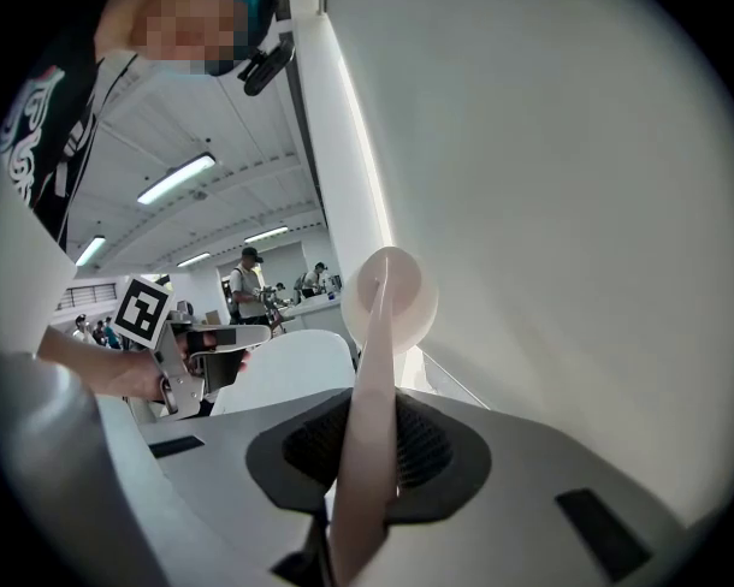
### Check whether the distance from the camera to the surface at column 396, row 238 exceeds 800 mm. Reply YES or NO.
NO

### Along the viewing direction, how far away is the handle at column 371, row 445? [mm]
71 mm

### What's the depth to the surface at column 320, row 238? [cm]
449.4 cm

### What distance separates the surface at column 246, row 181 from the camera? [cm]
242.2 cm

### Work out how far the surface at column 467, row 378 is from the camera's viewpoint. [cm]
29.4 cm

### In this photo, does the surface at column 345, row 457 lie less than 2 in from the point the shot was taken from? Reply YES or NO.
NO

